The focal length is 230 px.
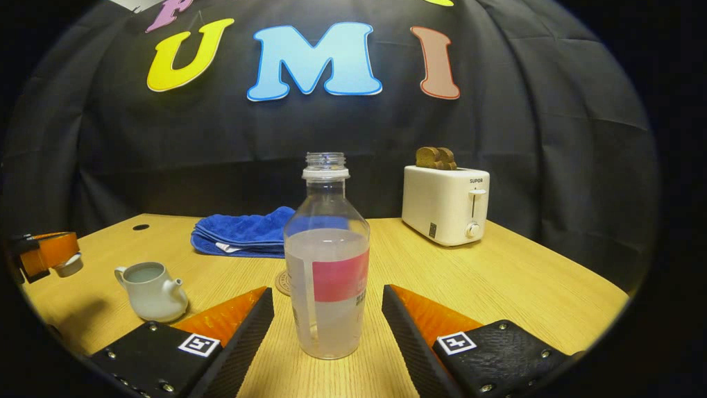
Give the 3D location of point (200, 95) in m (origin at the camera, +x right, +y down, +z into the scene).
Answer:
(-0.419, -0.333, 0.449)

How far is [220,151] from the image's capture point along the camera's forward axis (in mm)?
498

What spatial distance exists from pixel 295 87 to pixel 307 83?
0.111 feet

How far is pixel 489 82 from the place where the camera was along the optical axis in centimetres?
54.2

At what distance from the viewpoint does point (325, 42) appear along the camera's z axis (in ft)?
1.552

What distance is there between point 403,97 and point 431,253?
444 millimetres

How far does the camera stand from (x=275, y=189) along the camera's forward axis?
54.3cm

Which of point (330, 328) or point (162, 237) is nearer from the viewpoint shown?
point (330, 328)

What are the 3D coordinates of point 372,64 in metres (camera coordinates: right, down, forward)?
(0.064, -0.411, 0.504)

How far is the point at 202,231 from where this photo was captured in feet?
1.181

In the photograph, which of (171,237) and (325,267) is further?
(171,237)

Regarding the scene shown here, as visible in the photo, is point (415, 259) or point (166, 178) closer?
point (415, 259)

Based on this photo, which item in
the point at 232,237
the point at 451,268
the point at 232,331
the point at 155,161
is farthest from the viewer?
the point at 155,161

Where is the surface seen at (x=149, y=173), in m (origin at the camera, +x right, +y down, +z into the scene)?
(-0.619, -0.086, 0.463)

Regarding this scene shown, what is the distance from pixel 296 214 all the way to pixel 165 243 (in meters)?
0.446

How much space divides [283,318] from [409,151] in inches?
20.27

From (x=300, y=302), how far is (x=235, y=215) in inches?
20.20

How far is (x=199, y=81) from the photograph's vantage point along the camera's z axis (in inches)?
17.17

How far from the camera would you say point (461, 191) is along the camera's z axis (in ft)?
1.201

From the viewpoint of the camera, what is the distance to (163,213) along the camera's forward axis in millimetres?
518

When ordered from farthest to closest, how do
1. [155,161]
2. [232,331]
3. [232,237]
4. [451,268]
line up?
[155,161] > [232,237] > [451,268] > [232,331]

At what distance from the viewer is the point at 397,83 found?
1.714ft

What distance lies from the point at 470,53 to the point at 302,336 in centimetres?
90.9
